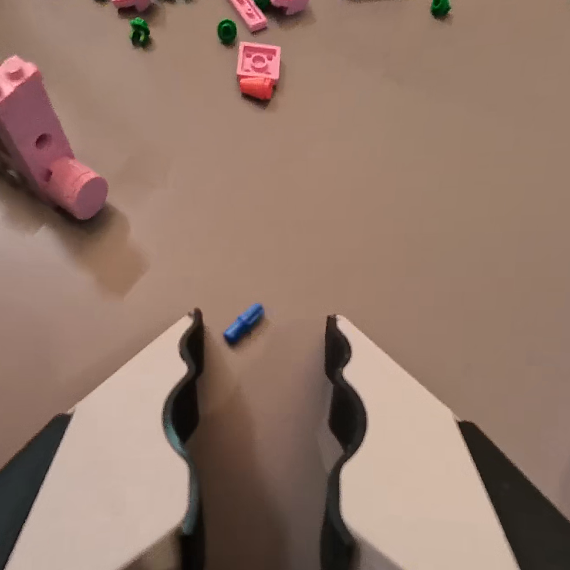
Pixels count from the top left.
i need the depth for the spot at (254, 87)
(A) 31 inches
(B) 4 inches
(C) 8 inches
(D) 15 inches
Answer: C
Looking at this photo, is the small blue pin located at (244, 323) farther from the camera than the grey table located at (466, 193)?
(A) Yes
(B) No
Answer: B
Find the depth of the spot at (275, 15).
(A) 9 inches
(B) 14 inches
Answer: A
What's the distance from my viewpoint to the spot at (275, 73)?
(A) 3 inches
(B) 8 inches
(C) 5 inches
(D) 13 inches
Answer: B
